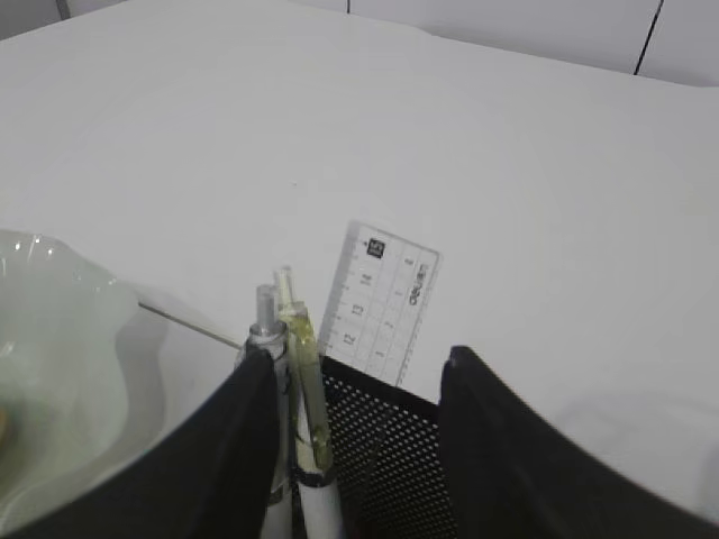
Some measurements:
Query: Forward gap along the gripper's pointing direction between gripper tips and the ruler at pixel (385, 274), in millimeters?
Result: 40
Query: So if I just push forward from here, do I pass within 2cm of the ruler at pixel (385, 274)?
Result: yes
